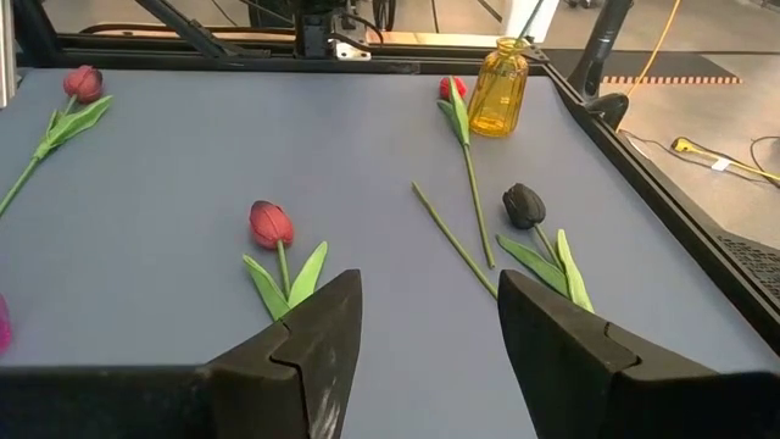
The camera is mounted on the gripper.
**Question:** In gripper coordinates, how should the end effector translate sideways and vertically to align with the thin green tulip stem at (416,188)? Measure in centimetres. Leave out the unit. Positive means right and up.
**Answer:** 1.2, -6.0

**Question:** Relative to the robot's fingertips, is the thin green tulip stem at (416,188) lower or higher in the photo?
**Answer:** higher

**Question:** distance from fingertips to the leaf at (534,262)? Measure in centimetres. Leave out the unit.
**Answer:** 27.5

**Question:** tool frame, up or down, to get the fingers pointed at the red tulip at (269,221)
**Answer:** down

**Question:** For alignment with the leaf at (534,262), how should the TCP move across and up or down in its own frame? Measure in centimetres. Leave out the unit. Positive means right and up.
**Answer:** 11.5, -10.4

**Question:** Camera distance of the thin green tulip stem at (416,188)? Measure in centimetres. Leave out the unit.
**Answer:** 42.6

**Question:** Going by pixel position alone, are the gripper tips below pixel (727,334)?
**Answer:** no

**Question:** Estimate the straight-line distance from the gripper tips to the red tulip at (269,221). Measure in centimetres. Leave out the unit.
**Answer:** 26.0

